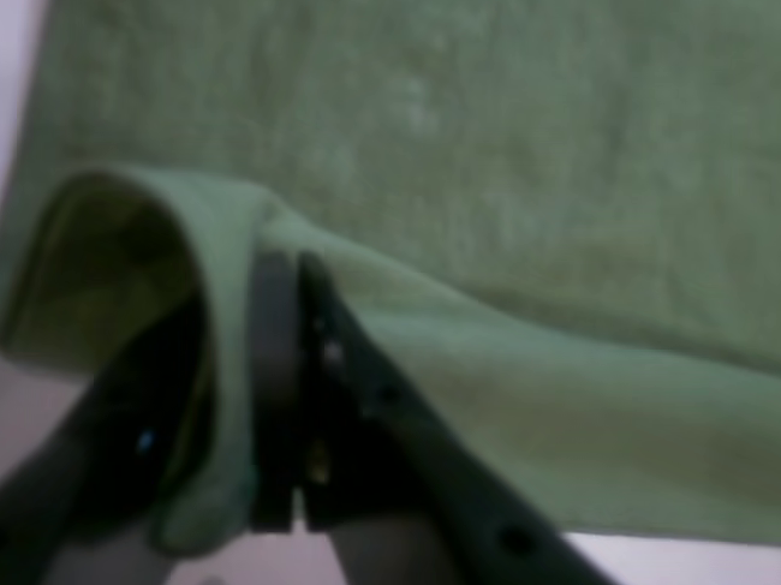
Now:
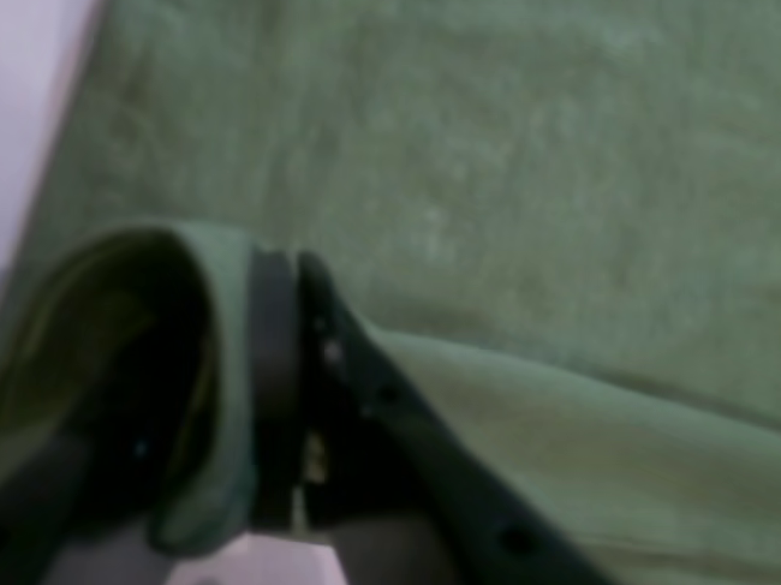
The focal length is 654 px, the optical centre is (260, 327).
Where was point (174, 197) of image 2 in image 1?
[160, 81]
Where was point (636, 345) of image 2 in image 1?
[625, 203]
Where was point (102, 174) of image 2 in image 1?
[83, 52]
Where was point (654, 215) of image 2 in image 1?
[638, 72]
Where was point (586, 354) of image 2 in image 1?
[574, 214]
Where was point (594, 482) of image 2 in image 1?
[587, 338]
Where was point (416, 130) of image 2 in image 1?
out of view
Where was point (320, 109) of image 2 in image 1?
out of view
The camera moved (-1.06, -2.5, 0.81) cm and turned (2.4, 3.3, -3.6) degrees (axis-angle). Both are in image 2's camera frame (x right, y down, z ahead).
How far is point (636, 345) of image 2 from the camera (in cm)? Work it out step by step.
Same point in image 1: (625, 203)
Lens distortion: small
Without the rotation = (625, 203) rotated by (-2.4, -3.3, 3.6) degrees = (581, 256)
Disparity in y = 256 - 345 = -89 px
Pixels from centre = 256 - 327 = -71 px
Depth = (focal length · move down - pixels from centre · move ahead) / disparity = (654 · (-2.5) - (-71) · 0.81) / (-89) = (-1635 - (-57.51)) / (-89) = -1577.49 / (-89) = 17.7 cm
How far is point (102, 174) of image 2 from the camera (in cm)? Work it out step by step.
Same point in image 1: (83, 52)
Lens distortion: small
Without the rotation = (83, 52) rotated by (-2.4, -3.3, 3.6) degrees = (62, 68)
Disparity in y = 68 - 174 = -106 px
Pixels from centre = 68 - 327 = -259 px
Depth = (focal length · move down - pixels from centre · move ahead) / disparity = (654 · (-2.5) - (-259) · 0.81) / (-106) = (-1635 - (-209.79)) / (-106) = -1425.21 / (-106) = 13.4 cm
